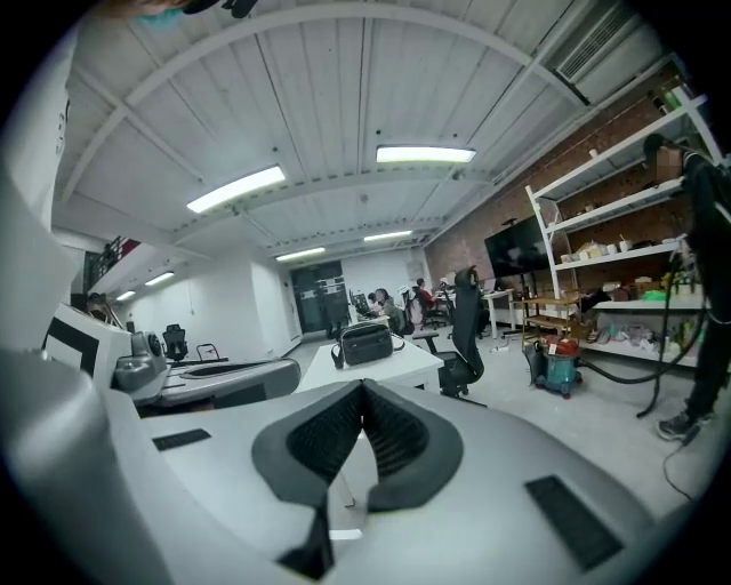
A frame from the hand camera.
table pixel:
(383, 368)
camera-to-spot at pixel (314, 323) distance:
4.93 meters
